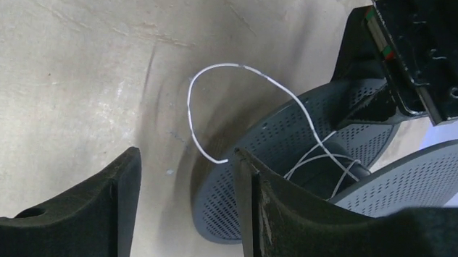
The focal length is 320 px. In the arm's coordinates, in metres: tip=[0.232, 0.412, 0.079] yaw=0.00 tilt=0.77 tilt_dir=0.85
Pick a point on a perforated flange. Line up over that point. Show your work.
Perforated flange: at (279, 138)
Where the gripper would land: (129, 113)
Offset right in the picture ≈ 0.084 m
Offset up in the picture ≈ -0.018 m
Picture right, in the arm's axes = (cos(yaw), sin(yaw)) = (cos(0.00), sin(0.00)) = (1.000, 0.000)
Picture up, in the arm's axes = (-sin(yaw), cos(yaw)) = (0.000, 1.000)
Move = offset right · picture right + offset up · picture up = 0.084 · (1.000, 0.000) + (-0.018) · (0.000, 1.000) = (0.084, -0.018) m
Target = tip + move = (0.232, 0.412) + (0.084, -0.018) = (0.316, 0.394) m
Distance to move = √(0.084² + (-0.018)²) = 0.086 m
Already lined up (within 0.02 m)? 0.086 ≥ 0.02, so no
